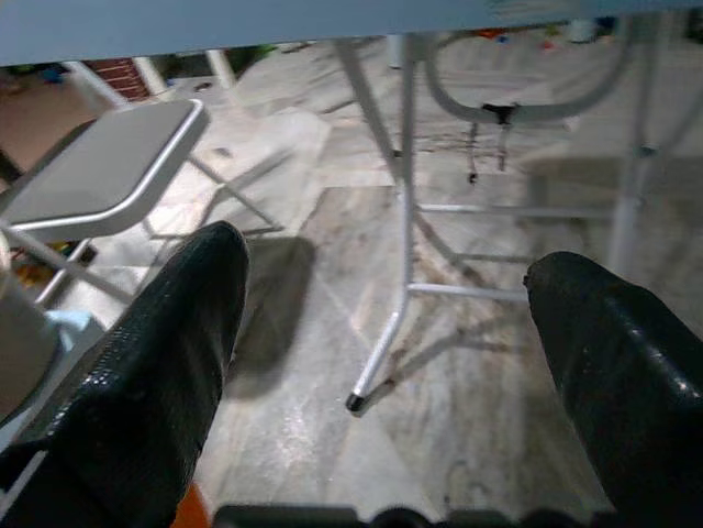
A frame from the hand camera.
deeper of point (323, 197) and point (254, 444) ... point (323, 197)
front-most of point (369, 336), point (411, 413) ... point (411, 413)
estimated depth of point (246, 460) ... 85.2cm
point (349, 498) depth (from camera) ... 76.6cm
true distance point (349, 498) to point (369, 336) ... 32.2cm
